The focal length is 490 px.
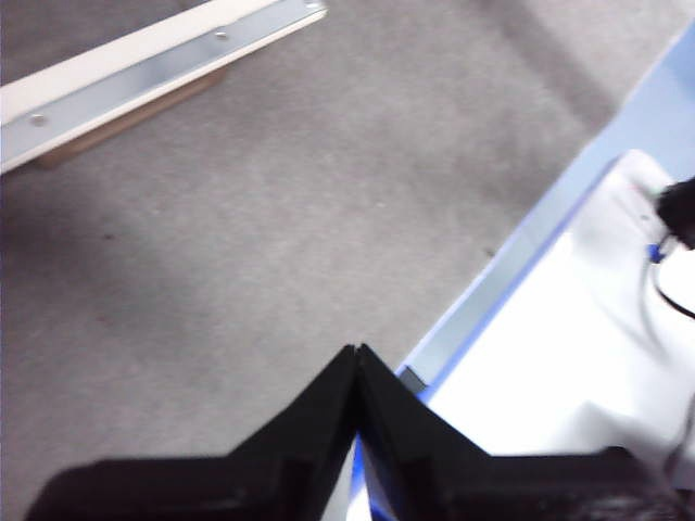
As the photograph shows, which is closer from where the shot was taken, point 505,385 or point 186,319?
point 186,319

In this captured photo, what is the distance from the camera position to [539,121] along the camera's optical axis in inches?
18.56

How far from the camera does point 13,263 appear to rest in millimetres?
271

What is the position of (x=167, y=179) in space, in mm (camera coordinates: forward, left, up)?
(318, 121, 53)

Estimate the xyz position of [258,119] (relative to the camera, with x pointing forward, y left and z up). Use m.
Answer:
(0.357, 0.070, 0.102)

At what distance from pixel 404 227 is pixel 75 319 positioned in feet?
0.740

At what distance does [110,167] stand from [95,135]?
2.3cm

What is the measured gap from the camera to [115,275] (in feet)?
0.949

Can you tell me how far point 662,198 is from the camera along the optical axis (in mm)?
499

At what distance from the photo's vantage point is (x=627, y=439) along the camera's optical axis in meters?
0.399

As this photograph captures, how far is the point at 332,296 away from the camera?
13.26 inches

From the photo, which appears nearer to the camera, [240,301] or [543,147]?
[240,301]

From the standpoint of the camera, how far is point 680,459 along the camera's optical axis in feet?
1.360

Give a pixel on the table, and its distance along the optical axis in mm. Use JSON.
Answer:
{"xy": [554, 337], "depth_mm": 401}

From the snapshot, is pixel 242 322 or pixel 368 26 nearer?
pixel 242 322

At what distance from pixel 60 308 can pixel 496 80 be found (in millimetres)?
404

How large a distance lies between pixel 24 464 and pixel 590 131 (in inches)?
20.67

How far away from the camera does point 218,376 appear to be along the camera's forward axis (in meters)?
0.294
